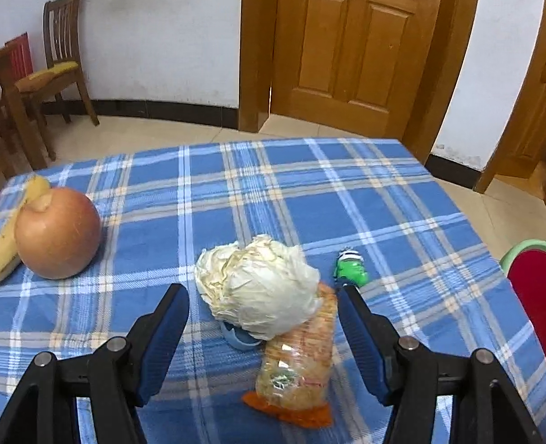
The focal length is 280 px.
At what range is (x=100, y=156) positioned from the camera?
3.982 feet

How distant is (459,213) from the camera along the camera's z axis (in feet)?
0.873

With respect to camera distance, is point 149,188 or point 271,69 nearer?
point 149,188

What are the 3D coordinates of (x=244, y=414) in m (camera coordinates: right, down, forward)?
(-0.015, 0.109, 0.129)

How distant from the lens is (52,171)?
25.4 cm

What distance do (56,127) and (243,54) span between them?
55.69 inches

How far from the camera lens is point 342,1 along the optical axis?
3.169 feet

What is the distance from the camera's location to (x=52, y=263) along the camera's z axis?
145 millimetres

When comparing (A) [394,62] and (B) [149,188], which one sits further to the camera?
(A) [394,62]

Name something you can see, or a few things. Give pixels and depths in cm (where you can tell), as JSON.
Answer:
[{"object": "onion", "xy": [59, 232], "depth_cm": 14.4}, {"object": "banana", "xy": [7, 241]}, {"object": "small green toy bottle", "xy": [351, 271], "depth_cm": 18.3}, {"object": "pale crumpled cabbage-like wad", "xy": [259, 300], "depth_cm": 12.0}, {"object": "orange snack packet", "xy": [299, 367], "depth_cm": 13.4}, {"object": "blue plaid tablecloth", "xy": [315, 199], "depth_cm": 25.7}]

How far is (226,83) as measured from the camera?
1.212 metres

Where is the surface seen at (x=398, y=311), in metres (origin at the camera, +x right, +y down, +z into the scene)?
(0.092, 0.066, 0.182)

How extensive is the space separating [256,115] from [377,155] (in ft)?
3.636

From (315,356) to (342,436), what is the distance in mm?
56

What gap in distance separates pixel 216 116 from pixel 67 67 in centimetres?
93.2

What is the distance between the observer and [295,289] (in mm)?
124

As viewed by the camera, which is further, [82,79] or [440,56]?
[82,79]

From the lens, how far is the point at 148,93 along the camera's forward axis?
132.6cm
